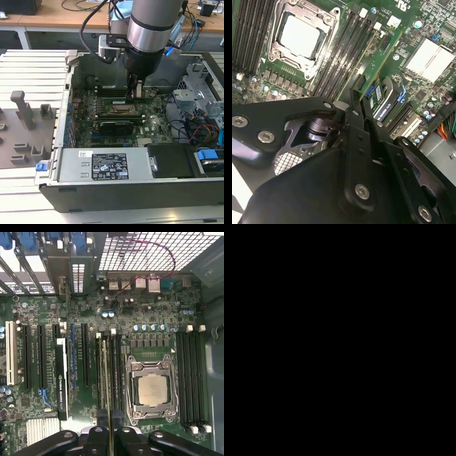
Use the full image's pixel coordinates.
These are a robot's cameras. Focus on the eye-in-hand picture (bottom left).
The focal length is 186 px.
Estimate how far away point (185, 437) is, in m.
0.279
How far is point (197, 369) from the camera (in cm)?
28.2
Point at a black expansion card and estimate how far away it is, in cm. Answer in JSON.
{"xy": [61, 376], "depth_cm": 19.7}
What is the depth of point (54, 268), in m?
0.184
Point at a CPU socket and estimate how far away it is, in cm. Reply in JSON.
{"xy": [151, 388], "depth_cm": 26.9}
